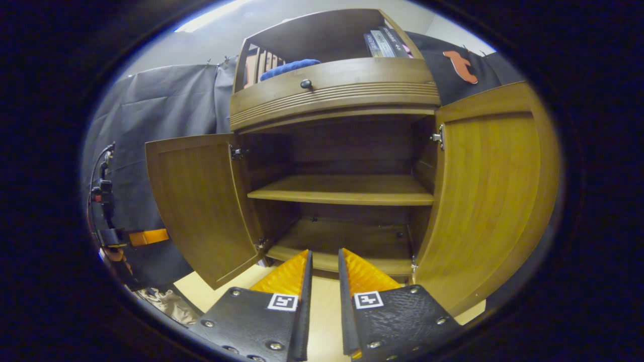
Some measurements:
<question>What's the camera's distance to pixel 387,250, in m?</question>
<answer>0.523</answer>
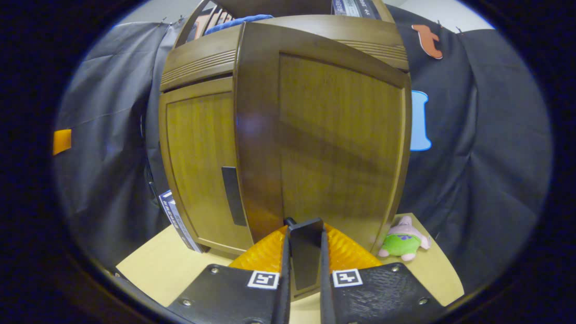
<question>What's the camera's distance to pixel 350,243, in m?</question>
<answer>0.101</answer>
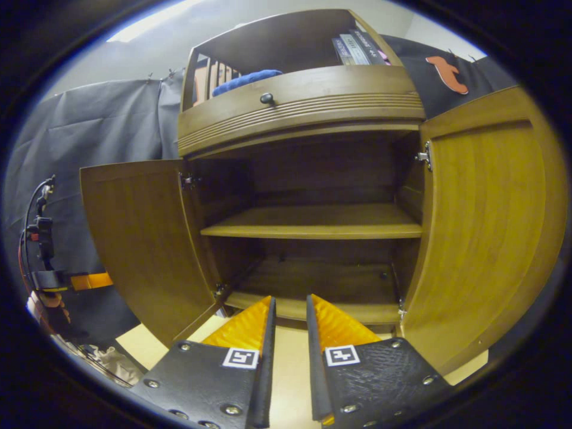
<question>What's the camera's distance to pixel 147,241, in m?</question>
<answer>0.309</answer>
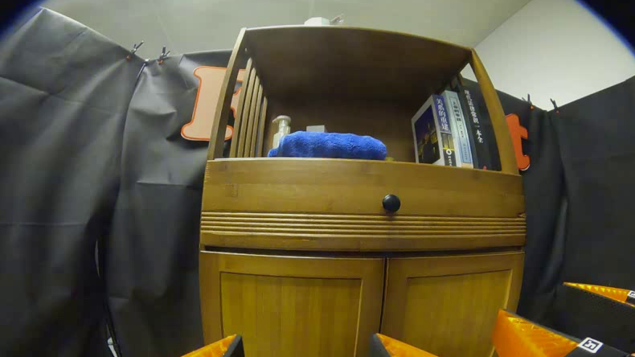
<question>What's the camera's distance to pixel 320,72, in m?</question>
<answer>0.681</answer>
